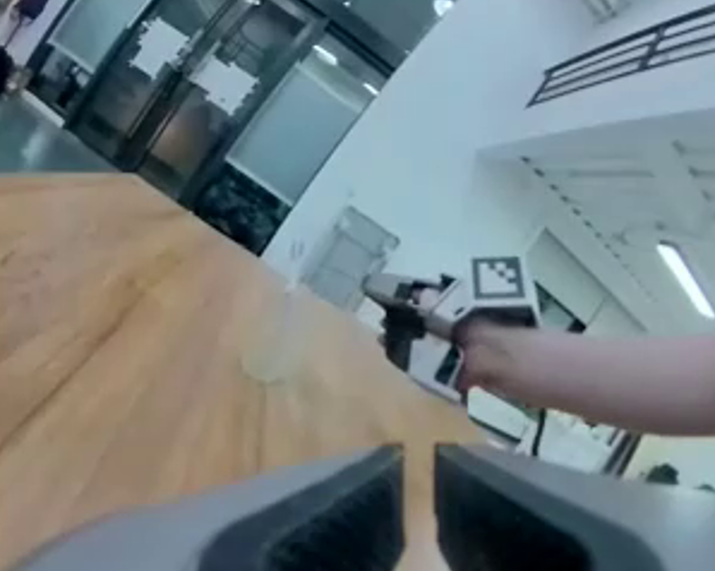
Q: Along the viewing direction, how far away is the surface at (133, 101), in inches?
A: 114.5 inches.
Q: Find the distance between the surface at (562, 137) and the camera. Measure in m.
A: I'd estimate 2.137 metres.
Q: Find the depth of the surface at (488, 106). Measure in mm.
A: It's about 3114 millimetres away.
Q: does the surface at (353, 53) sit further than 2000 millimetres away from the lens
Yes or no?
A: yes
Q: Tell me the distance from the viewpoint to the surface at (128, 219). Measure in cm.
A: It's roughly 59.0 centimetres from the lens.
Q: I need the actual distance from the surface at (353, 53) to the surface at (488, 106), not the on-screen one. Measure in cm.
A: Best guess: 141.2 centimetres.
